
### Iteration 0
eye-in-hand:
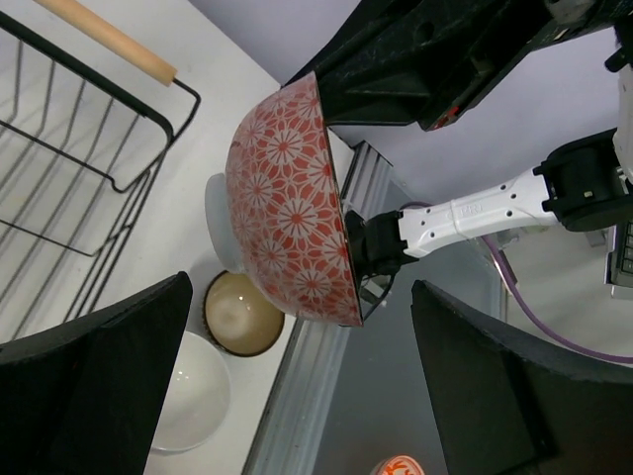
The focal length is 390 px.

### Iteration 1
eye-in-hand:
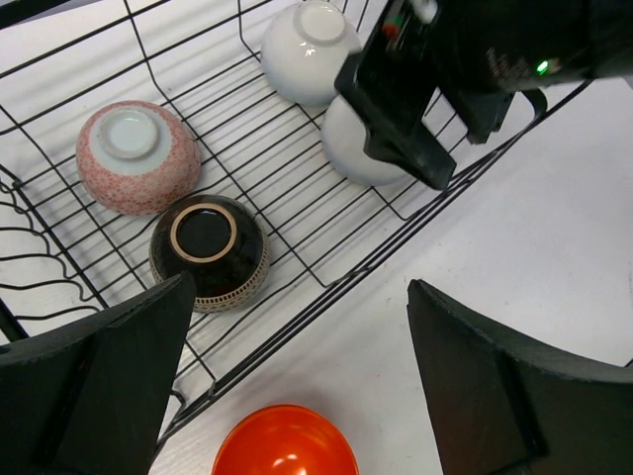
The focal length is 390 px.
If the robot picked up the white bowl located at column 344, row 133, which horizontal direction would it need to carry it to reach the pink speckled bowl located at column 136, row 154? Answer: left
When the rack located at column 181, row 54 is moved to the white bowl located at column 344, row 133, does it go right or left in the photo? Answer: right
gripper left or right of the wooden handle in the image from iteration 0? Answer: right
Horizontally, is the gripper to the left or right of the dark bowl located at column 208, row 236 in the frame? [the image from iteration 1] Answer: right
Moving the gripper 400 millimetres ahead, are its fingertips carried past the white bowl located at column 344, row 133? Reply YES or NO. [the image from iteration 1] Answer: YES
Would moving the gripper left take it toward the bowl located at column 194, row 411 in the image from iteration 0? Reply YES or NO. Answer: YES
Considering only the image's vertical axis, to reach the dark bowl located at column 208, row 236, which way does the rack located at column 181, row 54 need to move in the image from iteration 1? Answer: down
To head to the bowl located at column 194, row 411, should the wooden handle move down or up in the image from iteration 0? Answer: down
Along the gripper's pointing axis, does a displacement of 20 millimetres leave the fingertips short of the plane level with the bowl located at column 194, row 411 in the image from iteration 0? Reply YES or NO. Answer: YES
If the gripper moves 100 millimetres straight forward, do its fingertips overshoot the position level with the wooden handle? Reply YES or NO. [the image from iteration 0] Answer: NO
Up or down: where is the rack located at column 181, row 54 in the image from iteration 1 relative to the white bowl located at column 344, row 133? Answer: up
